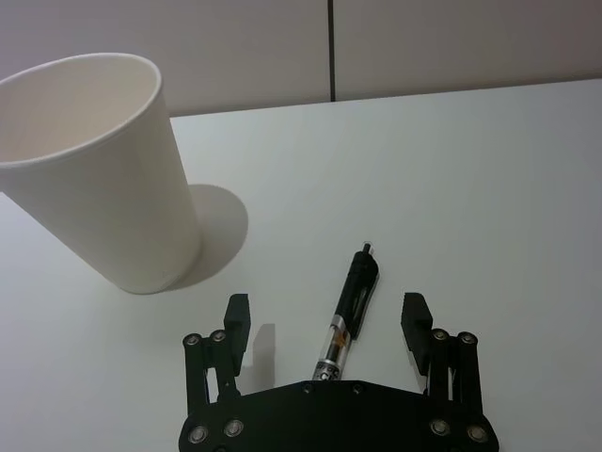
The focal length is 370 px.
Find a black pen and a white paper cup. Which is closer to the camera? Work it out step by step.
Black pen: at (351, 312), depth ≈ 19.6 cm
White paper cup: at (95, 169), depth ≈ 14.6 cm
Comparison: 14.6 < 19.6
Closer to the camera: white paper cup
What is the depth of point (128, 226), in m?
0.176
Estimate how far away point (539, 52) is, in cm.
32.4
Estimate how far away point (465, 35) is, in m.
0.311
